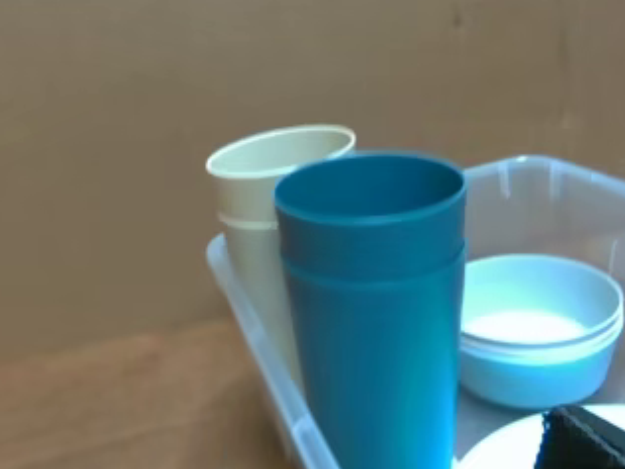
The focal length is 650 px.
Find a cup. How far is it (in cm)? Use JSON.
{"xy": [366, 260], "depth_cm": 27.1}
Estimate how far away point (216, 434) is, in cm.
47.3
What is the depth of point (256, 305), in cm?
37.2
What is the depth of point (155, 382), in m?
0.556
